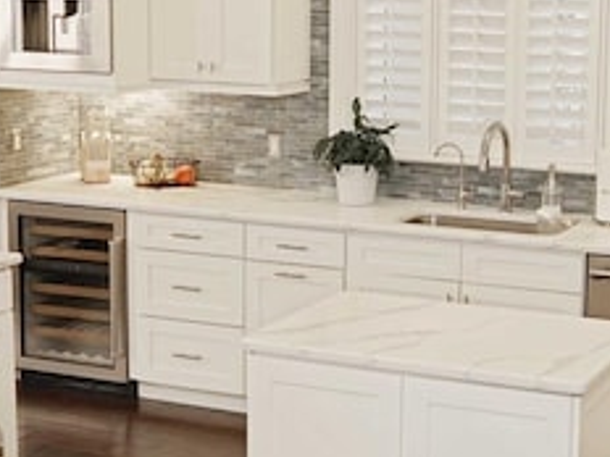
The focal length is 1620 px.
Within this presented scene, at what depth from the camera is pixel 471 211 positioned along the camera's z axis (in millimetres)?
6965

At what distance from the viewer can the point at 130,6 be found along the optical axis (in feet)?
23.5

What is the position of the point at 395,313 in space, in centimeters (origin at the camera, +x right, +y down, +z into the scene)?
(27, 26, 490)

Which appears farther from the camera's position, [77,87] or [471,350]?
[77,87]

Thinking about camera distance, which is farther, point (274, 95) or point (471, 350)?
point (274, 95)

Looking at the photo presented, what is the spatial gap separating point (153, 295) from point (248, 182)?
2.69 feet

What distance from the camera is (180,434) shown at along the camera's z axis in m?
6.73

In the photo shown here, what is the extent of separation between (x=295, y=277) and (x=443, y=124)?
93cm

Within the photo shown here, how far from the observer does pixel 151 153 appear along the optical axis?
25.6ft

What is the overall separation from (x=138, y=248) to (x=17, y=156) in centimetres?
82

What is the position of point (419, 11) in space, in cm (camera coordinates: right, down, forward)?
(48, -93, 701)

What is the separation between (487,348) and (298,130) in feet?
10.0

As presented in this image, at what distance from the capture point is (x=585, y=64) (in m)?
6.75

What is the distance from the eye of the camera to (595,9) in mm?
6687

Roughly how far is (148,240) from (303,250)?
2.39 feet

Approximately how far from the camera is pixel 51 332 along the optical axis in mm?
7330

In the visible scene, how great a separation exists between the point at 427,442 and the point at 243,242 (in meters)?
2.62

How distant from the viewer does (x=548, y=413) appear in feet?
14.0

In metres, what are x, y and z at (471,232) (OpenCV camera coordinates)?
(0.66, 0.02, 6.52)

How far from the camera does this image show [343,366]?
176 inches

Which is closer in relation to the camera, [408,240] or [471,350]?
[471,350]
